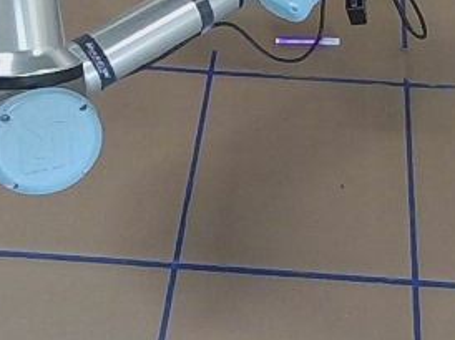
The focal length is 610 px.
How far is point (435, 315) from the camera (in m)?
0.977
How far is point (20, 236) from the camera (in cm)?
105.4
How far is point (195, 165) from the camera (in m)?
1.131
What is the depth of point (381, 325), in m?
0.968
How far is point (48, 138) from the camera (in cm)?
61.7
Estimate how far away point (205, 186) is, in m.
1.107
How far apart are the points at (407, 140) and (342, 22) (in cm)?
31.9
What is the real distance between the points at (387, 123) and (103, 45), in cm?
59.1
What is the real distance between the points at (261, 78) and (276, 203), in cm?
27.7
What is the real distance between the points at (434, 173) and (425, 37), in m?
0.325
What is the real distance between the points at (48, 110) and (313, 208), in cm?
58.1
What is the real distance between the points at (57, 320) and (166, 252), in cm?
19.6
